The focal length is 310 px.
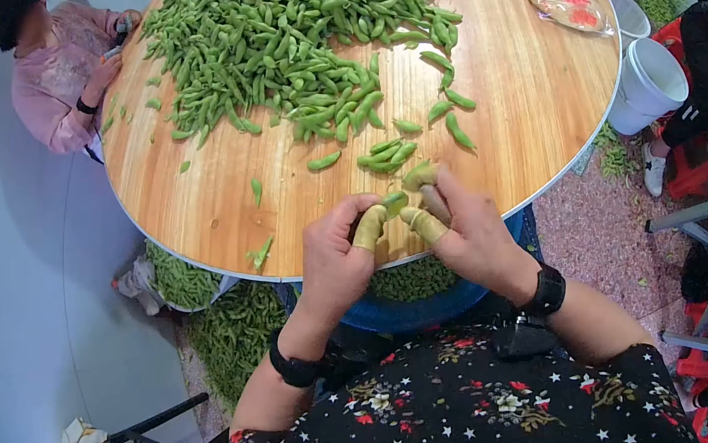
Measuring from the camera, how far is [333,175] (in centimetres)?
36.2

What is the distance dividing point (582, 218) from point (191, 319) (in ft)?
5.36

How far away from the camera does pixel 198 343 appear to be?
3.855 feet

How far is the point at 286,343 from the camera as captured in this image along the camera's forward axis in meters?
0.28

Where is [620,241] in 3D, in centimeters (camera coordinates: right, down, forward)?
(103.9, 9.1, 88.7)

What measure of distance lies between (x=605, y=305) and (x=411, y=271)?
1.166ft

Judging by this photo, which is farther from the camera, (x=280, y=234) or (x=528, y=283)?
(x=280, y=234)

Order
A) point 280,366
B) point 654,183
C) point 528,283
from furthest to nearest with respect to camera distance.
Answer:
point 654,183, point 280,366, point 528,283

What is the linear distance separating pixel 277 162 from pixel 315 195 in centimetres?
7.0

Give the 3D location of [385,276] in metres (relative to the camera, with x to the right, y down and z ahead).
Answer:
(0.058, 0.103, 0.574)

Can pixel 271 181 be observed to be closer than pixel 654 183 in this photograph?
Yes

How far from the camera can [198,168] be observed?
40.8cm

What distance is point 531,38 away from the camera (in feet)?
1.11

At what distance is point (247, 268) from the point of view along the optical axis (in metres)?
0.36

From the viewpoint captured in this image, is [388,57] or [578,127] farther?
[388,57]

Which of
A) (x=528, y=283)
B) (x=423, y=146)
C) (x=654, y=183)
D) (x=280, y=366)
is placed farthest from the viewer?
(x=654, y=183)

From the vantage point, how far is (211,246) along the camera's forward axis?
383 mm

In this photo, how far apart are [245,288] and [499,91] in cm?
96.3

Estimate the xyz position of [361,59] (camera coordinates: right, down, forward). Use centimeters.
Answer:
(0.5, -22.0, 38.2)

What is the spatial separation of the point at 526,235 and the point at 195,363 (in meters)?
1.41

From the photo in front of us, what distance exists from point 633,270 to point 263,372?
51.88 inches

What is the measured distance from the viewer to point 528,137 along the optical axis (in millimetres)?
321

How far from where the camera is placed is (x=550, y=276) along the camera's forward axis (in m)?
0.24
